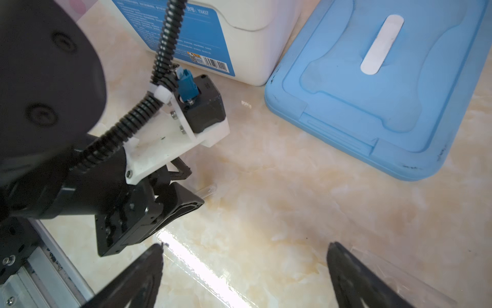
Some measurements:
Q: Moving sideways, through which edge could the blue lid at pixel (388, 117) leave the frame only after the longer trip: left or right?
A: left
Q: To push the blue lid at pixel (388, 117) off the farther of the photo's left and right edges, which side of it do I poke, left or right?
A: right
